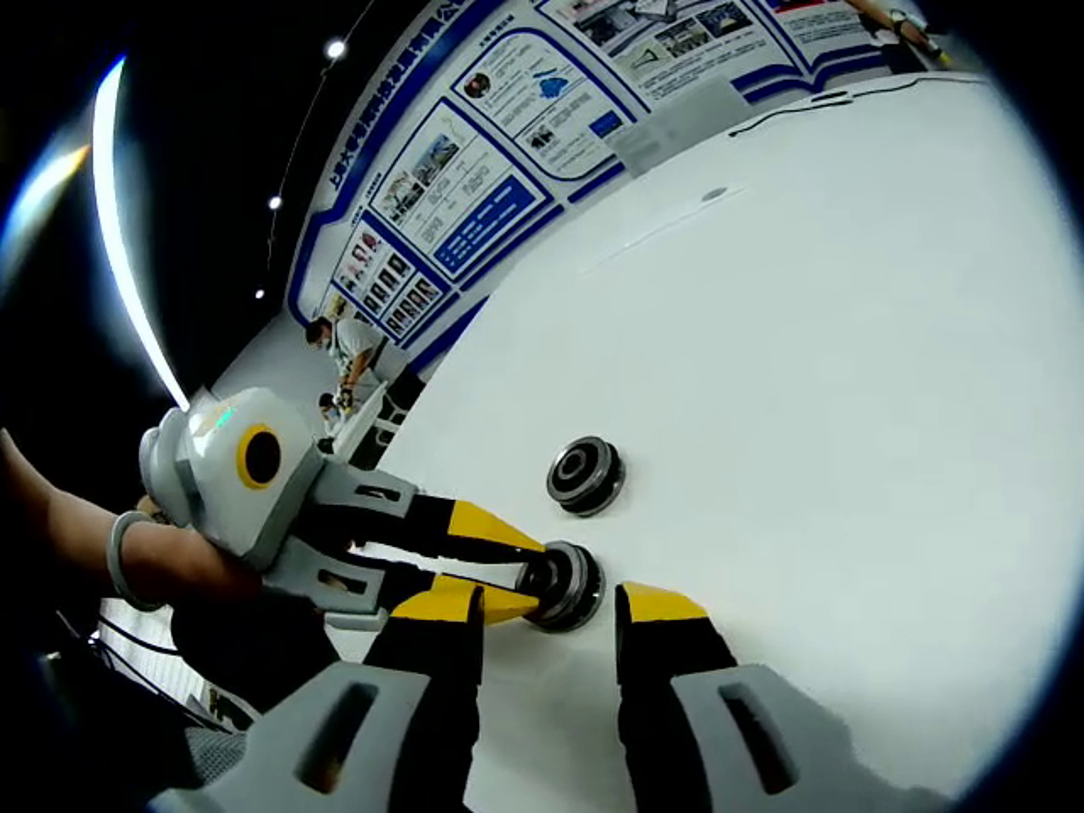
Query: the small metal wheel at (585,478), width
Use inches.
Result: 1.7 inches
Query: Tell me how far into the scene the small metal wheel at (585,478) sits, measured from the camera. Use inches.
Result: 7.2 inches
